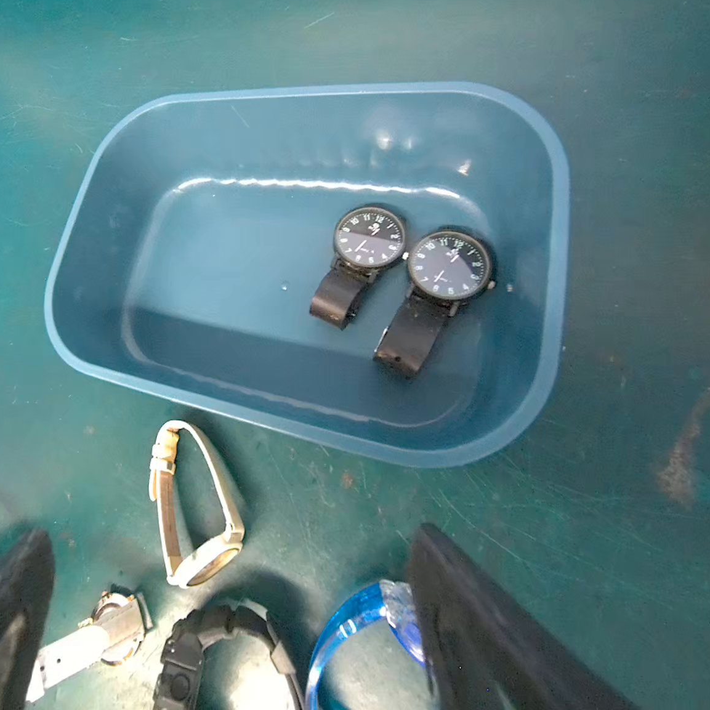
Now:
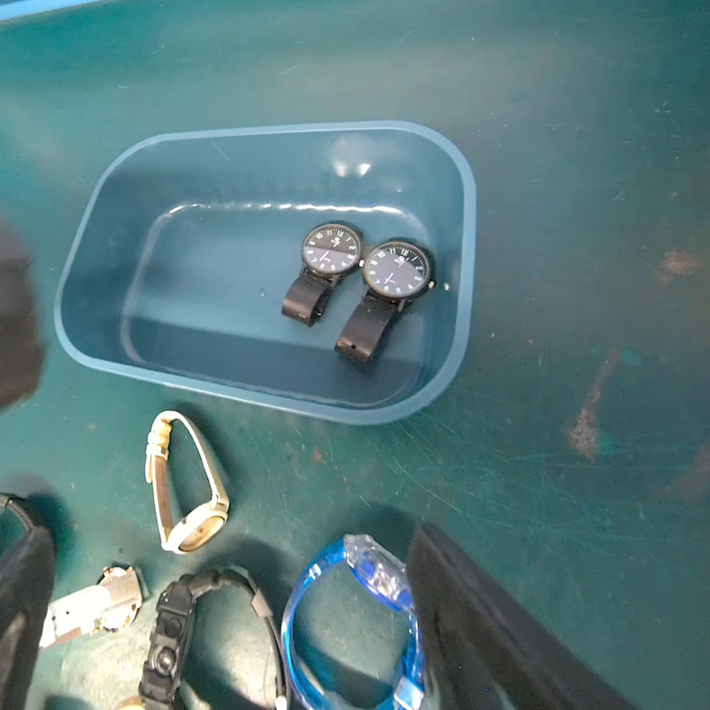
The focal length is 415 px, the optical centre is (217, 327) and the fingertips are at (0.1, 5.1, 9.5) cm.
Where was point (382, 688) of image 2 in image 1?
out of view
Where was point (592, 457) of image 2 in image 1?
[687, 504]
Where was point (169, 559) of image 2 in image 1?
[175, 589]
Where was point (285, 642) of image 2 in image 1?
[310, 702]
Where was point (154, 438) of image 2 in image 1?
[159, 451]
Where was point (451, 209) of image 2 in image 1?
[519, 193]
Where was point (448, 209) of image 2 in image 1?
[516, 192]
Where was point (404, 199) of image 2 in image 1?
[460, 179]
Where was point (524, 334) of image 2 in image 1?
[604, 349]
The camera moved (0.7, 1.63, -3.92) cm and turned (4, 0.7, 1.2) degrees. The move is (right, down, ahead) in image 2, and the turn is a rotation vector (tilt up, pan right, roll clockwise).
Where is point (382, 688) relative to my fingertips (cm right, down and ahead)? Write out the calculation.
Match in image 1: out of view, so can't triangulate
Depth ~ 20.8 cm
Right of the camera ~ 8.3 cm
Down from the camera ~ 16.9 cm
From the fingertips = (right, down, depth) - fingertips = (8.3, 16.9, 20.8) - (0.1, 5.1, 9.5) = (8.2, 11.8, 11.3) cm
Would closing now pinch that exact spot? no
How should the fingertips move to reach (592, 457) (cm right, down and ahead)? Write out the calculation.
Match in image 1: (687, 504)
Lens distortion: small
With the camera's turn undone = (687, 504) rotated by (-4, -0.7, -1.2) degrees = (694, 526)
Parallax in x = 694 - 592 = 102 px
Pixels from centre = 694 - 217 = 477 px
Depth = (focal length * move right - pixels from centre * move ahead) / parallax = (415 * 0.7 - 477 * (-3.92)) / 102 = (290.5 - (-1869.84)) / 102 = 2160.34 / 102 = 21.2 cm
Right of the camera ~ 19.2 cm
Down from the camera ~ 6.2 cm
From the fingertips = (right, down, depth) - fingertips = (19.2, 6.2, 21.2) - (0.1, 5.1, 9.5) = (19.1, 1.1, 11.7) cm
Would closing now pinch that exact spot? no
